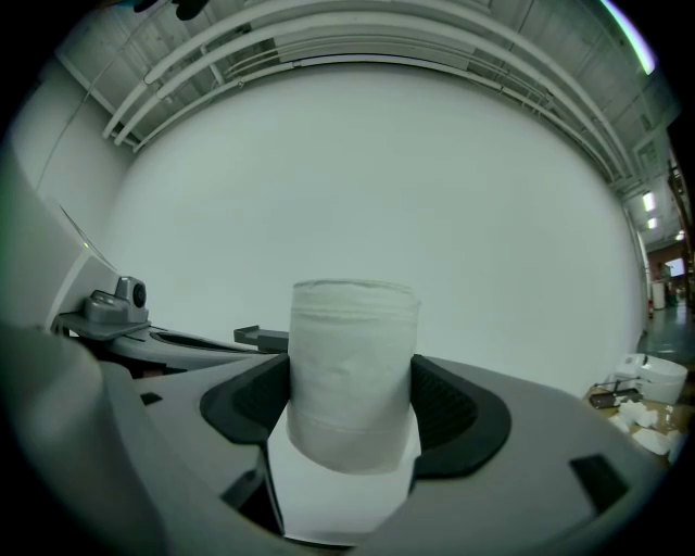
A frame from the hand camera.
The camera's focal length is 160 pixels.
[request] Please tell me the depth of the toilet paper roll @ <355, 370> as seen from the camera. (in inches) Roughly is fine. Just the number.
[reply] 3
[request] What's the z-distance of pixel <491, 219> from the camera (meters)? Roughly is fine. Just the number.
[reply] 0.35
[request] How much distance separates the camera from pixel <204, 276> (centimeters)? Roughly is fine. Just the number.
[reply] 36
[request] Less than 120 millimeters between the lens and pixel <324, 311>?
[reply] yes
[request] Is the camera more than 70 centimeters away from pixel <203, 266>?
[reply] no
